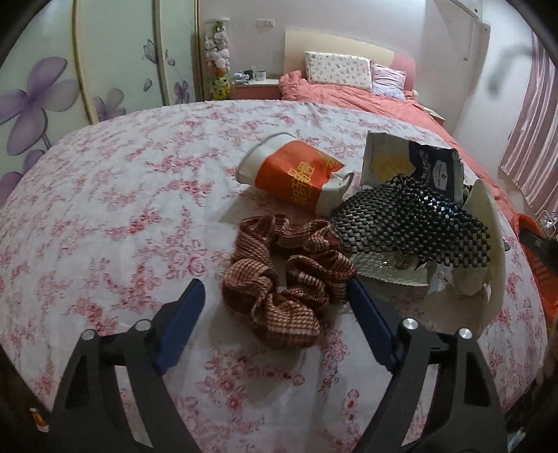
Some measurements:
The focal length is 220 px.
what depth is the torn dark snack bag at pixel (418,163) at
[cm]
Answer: Depth: 16.2 cm.
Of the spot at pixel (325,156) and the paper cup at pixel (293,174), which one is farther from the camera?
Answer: That's the spot at pixel (325,156).
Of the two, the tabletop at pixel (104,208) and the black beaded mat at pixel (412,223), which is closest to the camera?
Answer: The black beaded mat sits closer.
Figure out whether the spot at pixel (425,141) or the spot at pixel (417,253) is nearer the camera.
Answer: The spot at pixel (417,253).
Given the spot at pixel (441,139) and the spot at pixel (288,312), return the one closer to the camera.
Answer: Should be the spot at pixel (288,312).
